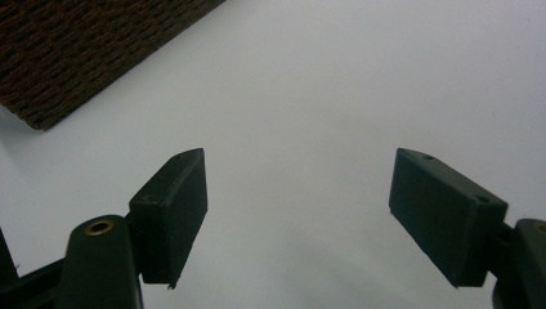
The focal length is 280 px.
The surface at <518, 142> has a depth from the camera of 0.175 m.
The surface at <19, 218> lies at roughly 0.238 m from the camera.
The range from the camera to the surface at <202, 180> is 0.098 m.
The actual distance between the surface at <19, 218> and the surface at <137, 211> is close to 0.254 m.
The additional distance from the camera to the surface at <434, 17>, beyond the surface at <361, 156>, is 0.070 m.
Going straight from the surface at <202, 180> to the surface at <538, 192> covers 0.183 m.
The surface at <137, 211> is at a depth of 0.067 m.
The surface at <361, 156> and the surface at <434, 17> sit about 0.178 m from each other.
